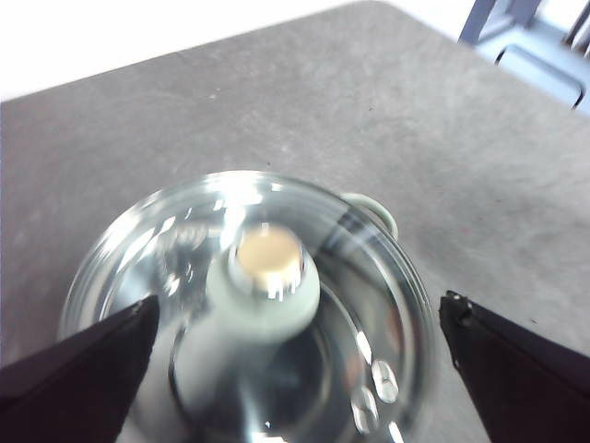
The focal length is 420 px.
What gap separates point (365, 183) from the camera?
0.587 m

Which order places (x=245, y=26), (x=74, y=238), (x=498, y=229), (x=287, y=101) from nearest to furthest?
1. (x=74, y=238)
2. (x=498, y=229)
3. (x=287, y=101)
4. (x=245, y=26)

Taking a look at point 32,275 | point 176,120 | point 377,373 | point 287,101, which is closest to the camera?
point 377,373

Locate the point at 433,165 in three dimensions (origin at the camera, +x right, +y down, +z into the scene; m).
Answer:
(0.200, -0.085, 0.635)

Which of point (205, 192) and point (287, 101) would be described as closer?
point (205, 192)

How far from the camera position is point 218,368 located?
1.181 feet

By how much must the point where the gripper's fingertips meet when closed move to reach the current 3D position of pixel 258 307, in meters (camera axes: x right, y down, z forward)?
(-0.026, 0.024, 0.117)

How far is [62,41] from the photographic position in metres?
0.568

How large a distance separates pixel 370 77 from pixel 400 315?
0.564m

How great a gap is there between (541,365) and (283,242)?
181 millimetres

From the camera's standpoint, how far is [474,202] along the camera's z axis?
59.6cm

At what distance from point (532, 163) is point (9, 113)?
30.29 inches

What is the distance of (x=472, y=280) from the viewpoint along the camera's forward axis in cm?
50.7

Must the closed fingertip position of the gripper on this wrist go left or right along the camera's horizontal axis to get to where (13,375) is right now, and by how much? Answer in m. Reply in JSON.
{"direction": "left", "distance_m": 0.057}

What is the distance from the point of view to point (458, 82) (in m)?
0.810

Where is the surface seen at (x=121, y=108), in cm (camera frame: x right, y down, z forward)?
(-25.9, -16.3, 60.3)

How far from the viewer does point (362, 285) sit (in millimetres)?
358

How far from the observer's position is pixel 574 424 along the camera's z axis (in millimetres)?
79

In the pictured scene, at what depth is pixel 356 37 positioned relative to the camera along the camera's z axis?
34.30 inches

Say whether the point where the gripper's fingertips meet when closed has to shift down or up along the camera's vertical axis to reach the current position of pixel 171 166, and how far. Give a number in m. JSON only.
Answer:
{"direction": "up", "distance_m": 0.099}

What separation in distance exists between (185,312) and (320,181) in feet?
0.909

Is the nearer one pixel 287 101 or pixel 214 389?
pixel 214 389

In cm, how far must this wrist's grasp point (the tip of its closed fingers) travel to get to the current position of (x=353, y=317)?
25.3

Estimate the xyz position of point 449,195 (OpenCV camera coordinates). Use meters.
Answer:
(0.210, -0.038, 0.597)

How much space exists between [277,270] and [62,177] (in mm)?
390

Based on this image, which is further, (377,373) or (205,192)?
(205,192)

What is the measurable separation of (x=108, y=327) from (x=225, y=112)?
571 mm
